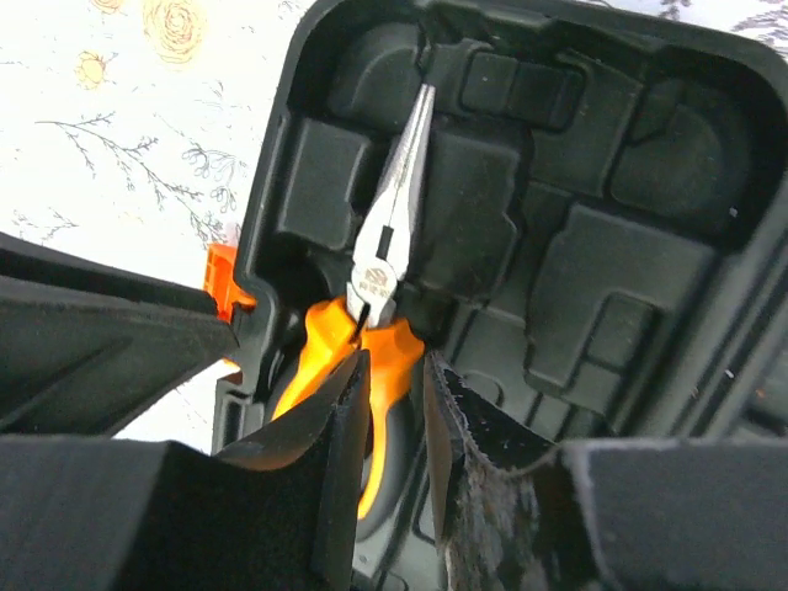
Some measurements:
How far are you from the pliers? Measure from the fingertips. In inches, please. 0.8 inches.
